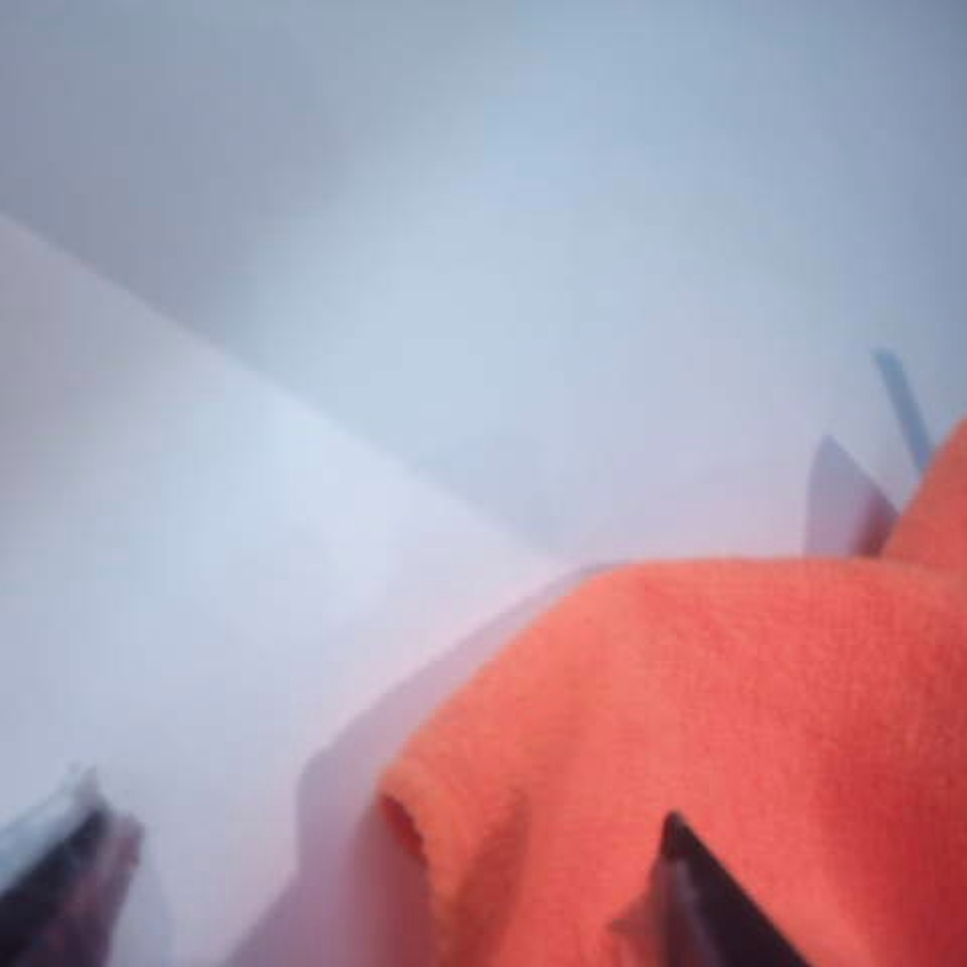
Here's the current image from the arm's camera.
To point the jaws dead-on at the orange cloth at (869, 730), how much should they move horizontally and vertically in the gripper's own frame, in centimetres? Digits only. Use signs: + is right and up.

7.8, -3.4

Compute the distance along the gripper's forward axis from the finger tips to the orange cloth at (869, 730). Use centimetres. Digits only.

5.4

